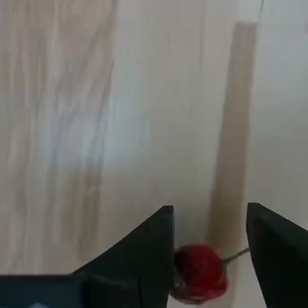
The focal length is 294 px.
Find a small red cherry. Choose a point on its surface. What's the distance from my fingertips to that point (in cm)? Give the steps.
Where the fingertips would meet: at (209, 217), depth ≈ 11.0 cm
Small red cherry: at (200, 270), depth ≈ 10.2 cm
Ahead = object depth - fingertip depth = 10.2 - 11.0 = -0.8 cm
Right of the fingertips ≈ -0.4 cm
Down from the fingertips ≈ 1.7 cm
Distance = √(ahead² + right² + down²) = √((-0.8)² + (-0.4)² + 1.7²) = 1.9 cm
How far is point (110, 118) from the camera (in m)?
0.11
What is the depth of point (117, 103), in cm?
11.3
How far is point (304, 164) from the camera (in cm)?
11.4
